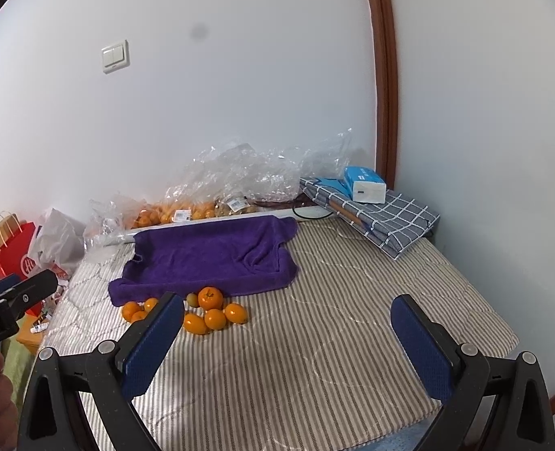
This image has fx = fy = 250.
| measured depth of the folded checked cover @ column 388, row 219 | 52.6 cm |
| line length the folded checked cover @ column 388, row 219 to the point at column 345, row 389 | 38.3 cm |
| the point at column 306, row 314 camera distance | 38.5 cm |
| depth reading for the point at column 280, row 82 | 62.6 cm |
| the point at column 136, row 60 / the point at column 228, row 187 distance | 48.4 cm |
| farther one between the point at column 311, row 103 and the point at column 345, row 389 | The point at column 311, row 103 |
